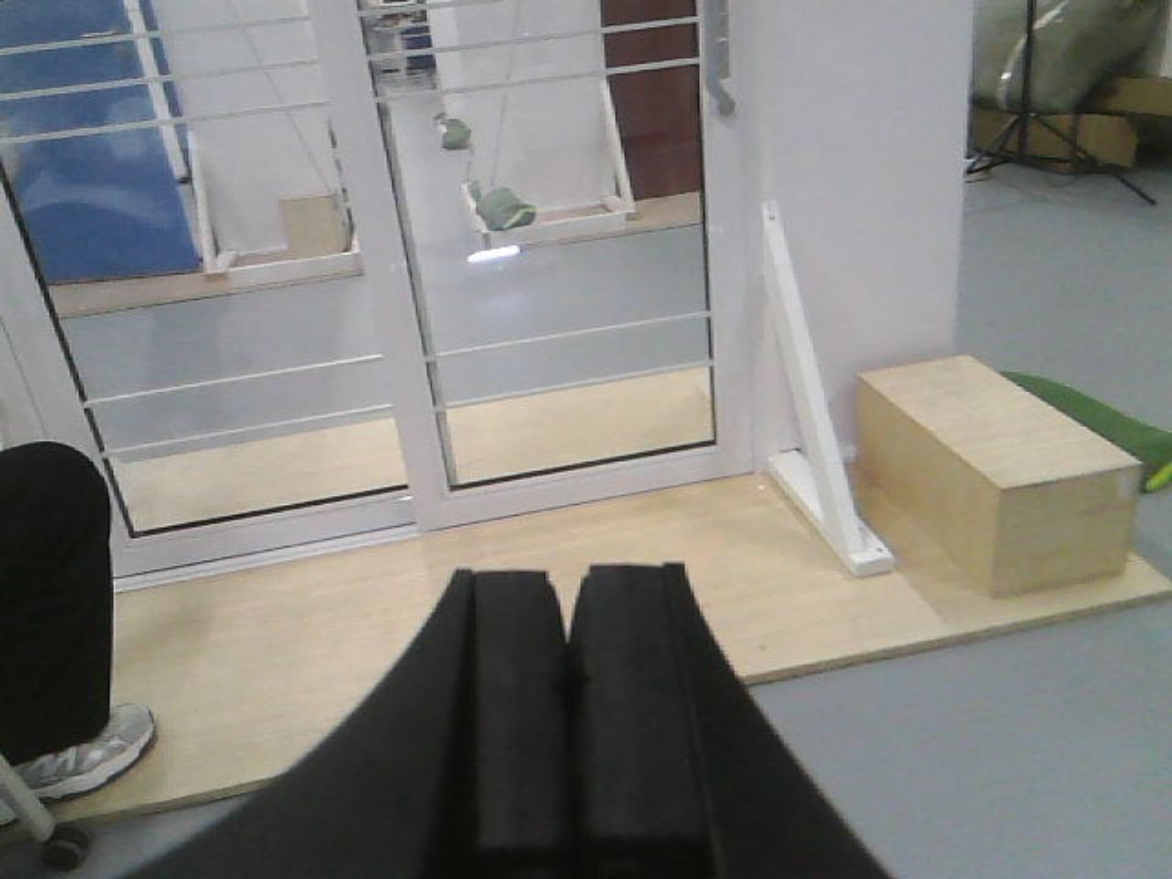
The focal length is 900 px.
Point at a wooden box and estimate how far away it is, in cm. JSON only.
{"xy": [997, 469], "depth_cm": 144.1}
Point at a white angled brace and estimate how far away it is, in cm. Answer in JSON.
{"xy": [813, 420], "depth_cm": 166.3}
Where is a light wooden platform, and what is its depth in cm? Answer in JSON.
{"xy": [368, 623], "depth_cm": 161.1}
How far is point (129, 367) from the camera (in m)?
1.69
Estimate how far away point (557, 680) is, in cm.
9.9
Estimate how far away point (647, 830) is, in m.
0.08
